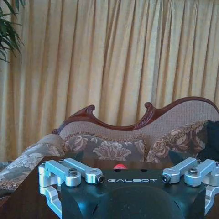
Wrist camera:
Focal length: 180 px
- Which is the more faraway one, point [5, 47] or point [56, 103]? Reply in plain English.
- Point [56, 103].
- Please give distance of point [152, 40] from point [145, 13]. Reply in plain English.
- 0.34 m
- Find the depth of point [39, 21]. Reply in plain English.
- That's 2.11 m.
